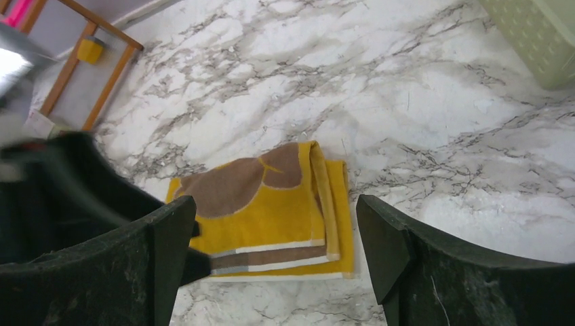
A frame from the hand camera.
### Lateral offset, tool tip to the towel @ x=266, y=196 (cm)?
1.9 cm left.

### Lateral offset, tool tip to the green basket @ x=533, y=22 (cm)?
19.6 cm right.

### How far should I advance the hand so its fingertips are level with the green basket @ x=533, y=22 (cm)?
14.3 cm.

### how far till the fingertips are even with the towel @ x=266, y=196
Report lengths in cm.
11.2 cm.

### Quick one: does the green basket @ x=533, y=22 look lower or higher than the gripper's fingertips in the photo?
Higher.

